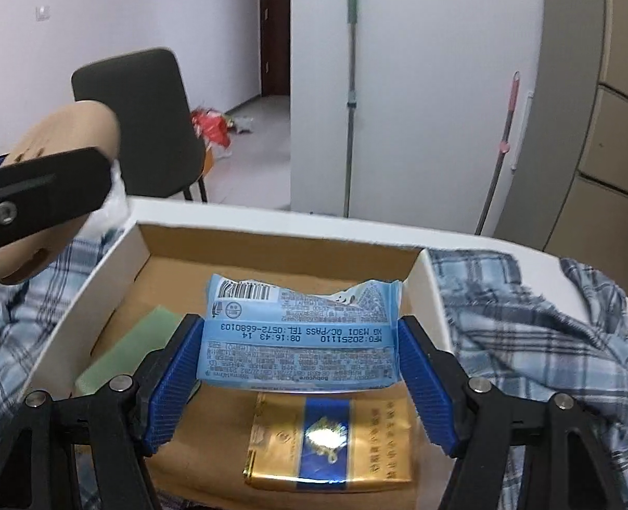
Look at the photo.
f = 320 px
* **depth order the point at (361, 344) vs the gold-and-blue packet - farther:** gold-and-blue packet
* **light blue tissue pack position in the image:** (302, 333)
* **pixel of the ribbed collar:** Not in frame
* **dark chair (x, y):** (138, 122)
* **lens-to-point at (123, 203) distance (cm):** 33
